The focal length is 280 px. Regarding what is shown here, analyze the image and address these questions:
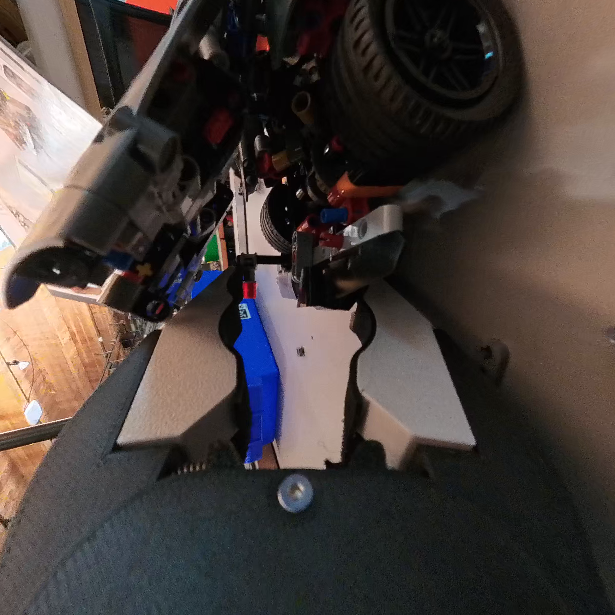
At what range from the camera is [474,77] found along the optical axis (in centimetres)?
6.7

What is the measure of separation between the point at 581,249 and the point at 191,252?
109 mm

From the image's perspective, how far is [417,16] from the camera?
6.4 centimetres

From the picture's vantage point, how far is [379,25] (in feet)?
0.199

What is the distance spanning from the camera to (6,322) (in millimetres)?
3674

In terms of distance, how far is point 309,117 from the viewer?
86 millimetres

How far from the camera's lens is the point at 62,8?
20.4 cm

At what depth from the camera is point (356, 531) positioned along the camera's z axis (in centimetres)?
4.7

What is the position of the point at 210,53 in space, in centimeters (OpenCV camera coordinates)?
(-2.4, -6.4, 6.7)

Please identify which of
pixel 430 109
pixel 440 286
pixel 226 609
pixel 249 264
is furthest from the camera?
pixel 249 264

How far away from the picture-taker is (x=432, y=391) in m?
0.073

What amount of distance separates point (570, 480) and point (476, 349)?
0.037m

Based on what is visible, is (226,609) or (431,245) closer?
(226,609)

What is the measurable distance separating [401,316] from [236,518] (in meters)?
0.074

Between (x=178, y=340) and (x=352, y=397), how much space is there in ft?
0.177

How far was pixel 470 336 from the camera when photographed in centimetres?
9.6

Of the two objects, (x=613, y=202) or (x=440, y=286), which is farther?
(x=440, y=286)

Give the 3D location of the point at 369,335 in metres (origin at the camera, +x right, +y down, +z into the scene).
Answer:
(0.020, 0.009, 0.096)

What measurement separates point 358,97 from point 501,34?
3.6cm

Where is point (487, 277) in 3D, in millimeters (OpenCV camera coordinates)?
(54, -9, 87)

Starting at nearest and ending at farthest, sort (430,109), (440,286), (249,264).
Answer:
1. (430,109)
2. (440,286)
3. (249,264)

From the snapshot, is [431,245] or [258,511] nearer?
[258,511]

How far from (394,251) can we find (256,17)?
7.3 cm
